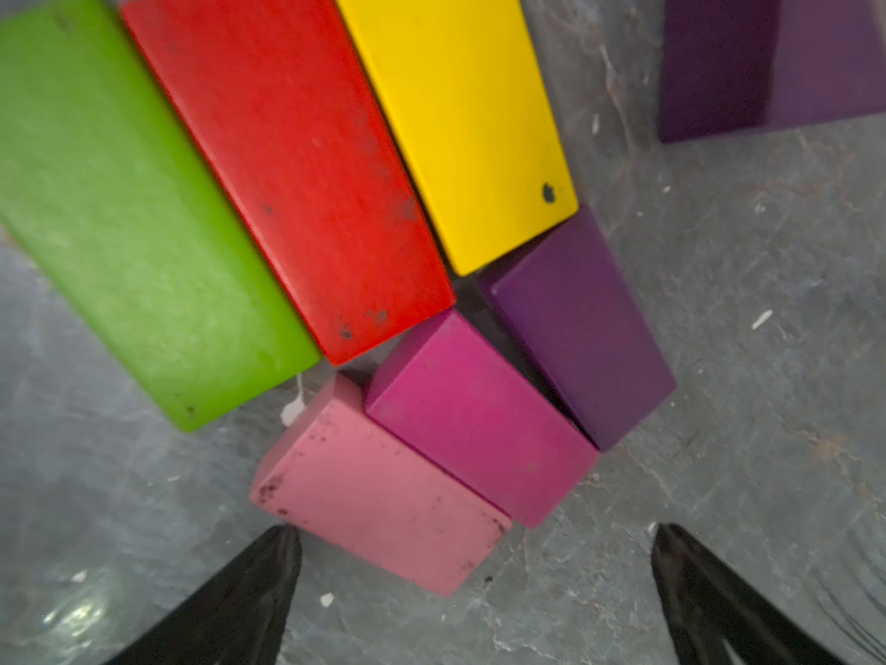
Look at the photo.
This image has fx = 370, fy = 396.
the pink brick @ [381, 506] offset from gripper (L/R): 23 mm to the left
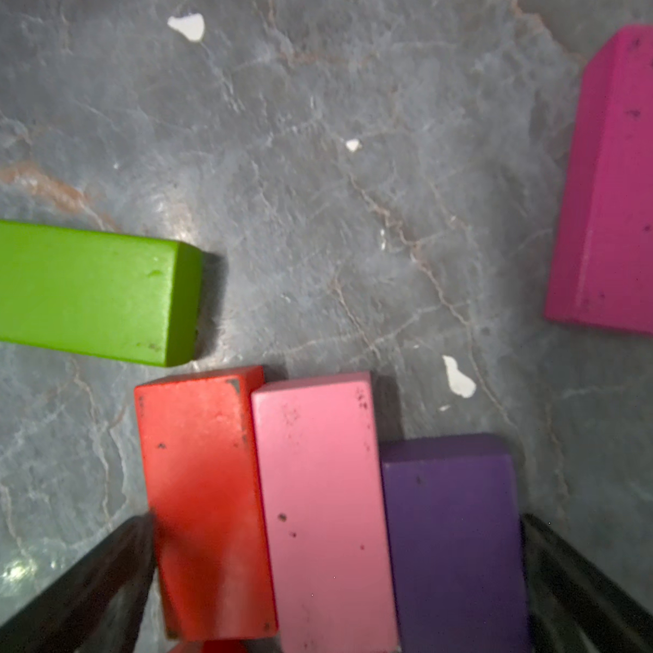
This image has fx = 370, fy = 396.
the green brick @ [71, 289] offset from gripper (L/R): 66 mm to the left
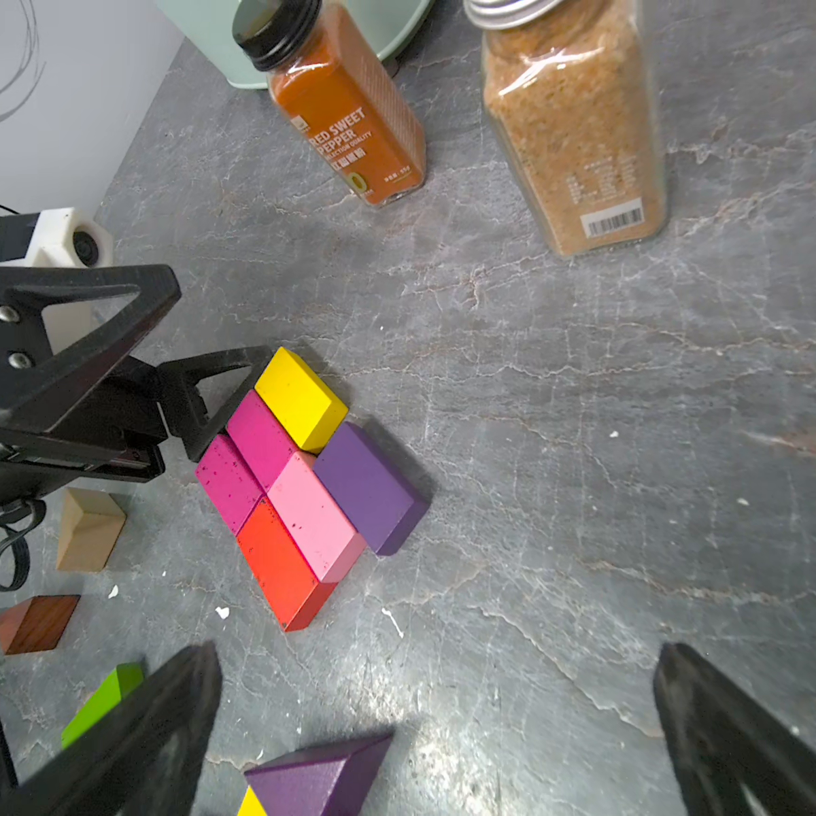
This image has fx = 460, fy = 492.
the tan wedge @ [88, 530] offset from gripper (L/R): 242 mm to the left
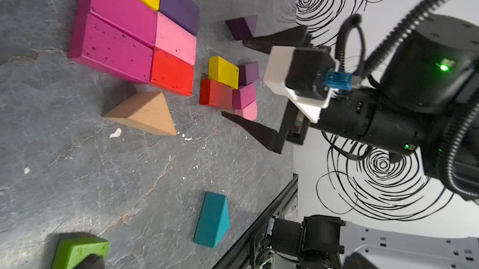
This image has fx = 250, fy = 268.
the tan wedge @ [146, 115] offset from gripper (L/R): 56 mm to the left
